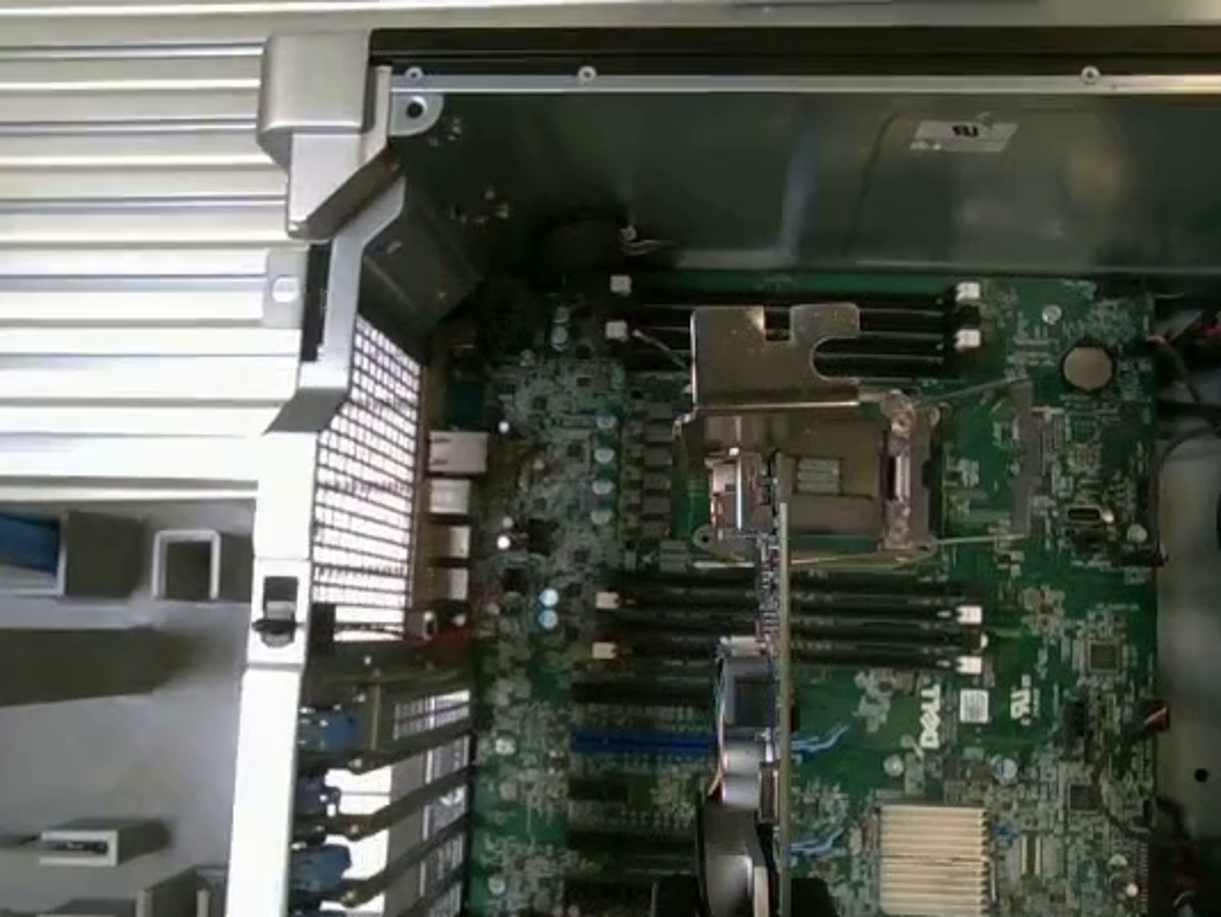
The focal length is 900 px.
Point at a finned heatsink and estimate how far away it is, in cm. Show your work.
Location: (943, 858)
Opposite edges: (879, 862), (991, 862)
Size in pixels = 991 - 879 = 112 px
Actual size ≈ 4.6 cm
Depth = focal length · actual size / size in pixels = 900 · 4.6 / 112 = 37.0 cm
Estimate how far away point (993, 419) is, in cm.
38.4
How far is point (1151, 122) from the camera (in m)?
0.269
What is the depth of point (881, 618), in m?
0.380
